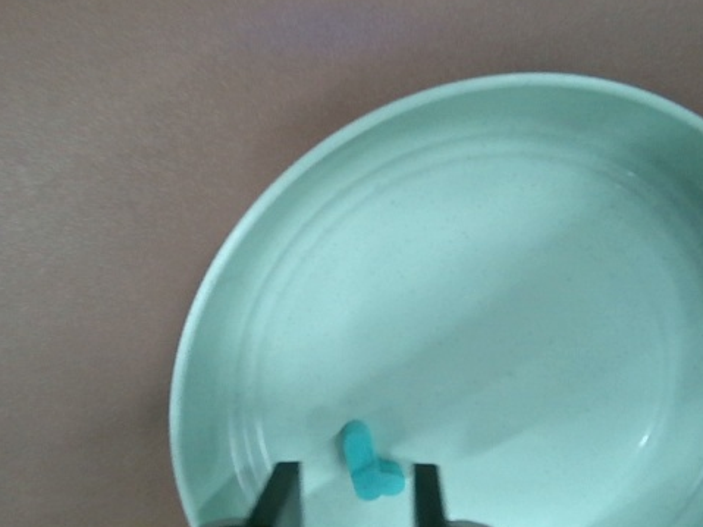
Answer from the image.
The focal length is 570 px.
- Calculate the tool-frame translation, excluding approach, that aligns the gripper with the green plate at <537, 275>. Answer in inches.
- Right 2.2 inches; up 2.5 inches.
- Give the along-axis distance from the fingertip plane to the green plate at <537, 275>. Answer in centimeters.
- ~2.3 centimeters.
